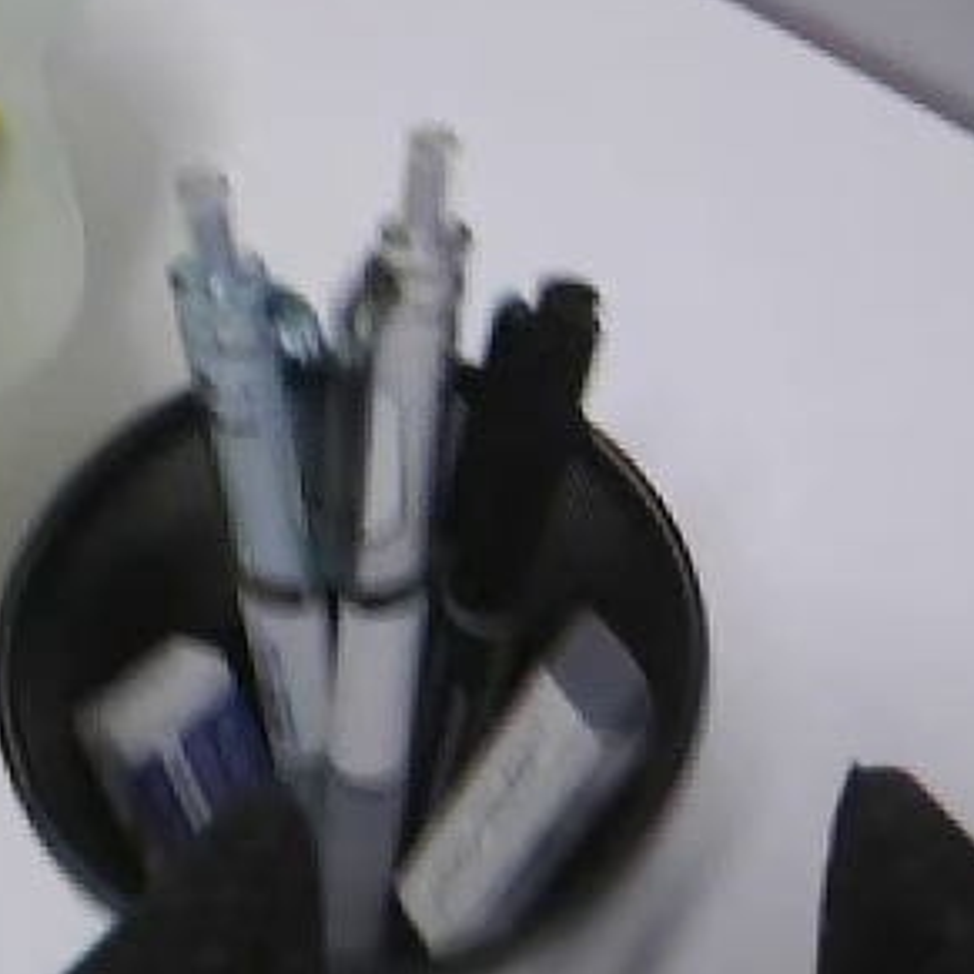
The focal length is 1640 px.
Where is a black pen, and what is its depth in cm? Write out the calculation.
Position in the image: (513, 456)
Edges: (446, 536), (533, 560)
Size in the image = √((533 - 446)² + (560 - 536)²) = 90 px
Physical size ≈ 1.2 cm
Distance = focal length × physical size / size in the image = 1640 × 1.2 / 90 = 21.9 cm
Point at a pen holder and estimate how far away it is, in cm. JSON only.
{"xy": [128, 560], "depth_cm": 20.0}
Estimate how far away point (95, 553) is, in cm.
19.5
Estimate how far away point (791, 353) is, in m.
0.319
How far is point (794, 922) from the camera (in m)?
0.285
